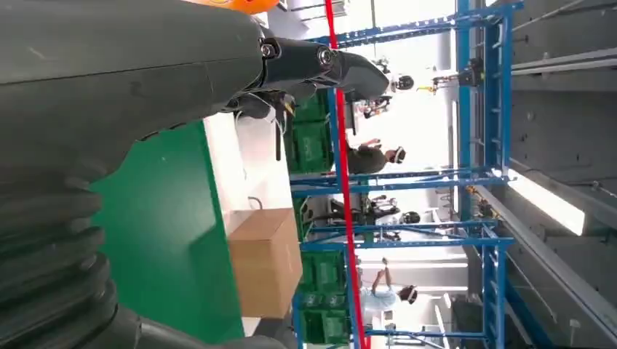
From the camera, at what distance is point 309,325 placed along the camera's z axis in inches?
115.05

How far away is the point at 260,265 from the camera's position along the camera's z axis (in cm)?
73.4
